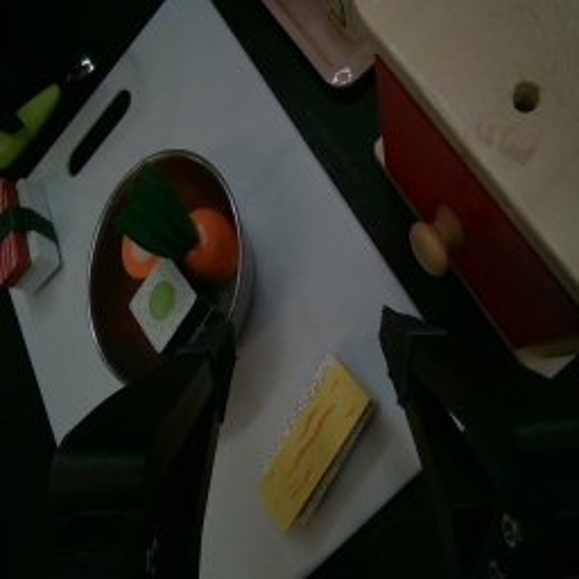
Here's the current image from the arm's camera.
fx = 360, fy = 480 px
The physical width of the yellow sponge-like block comes out to 3 cm.
From where the picture was taken, the yellow sponge-like block is about 19 cm away.
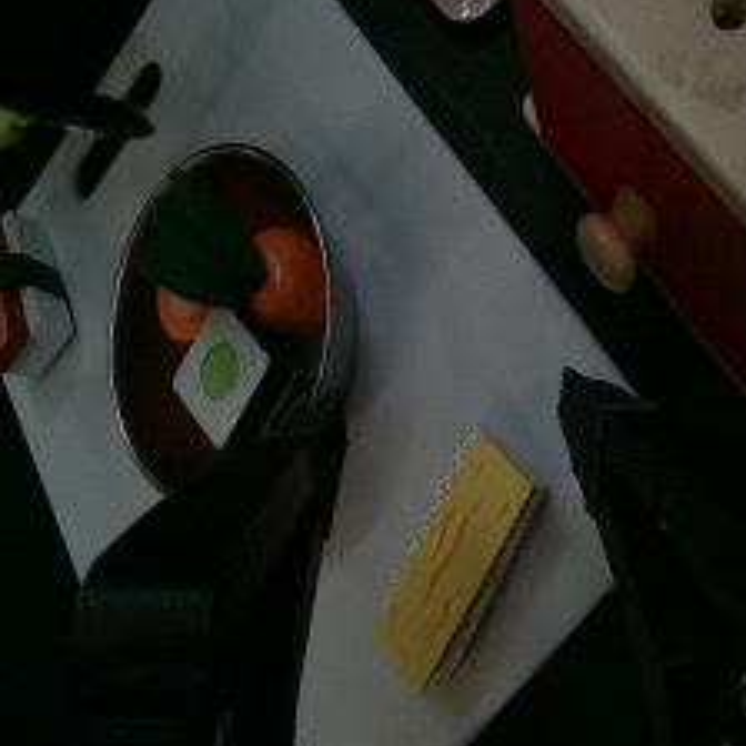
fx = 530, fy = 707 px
The physical width of the yellow block comes out to 3 cm.
From where the picture was taken, the yellow block is about 19 cm away.
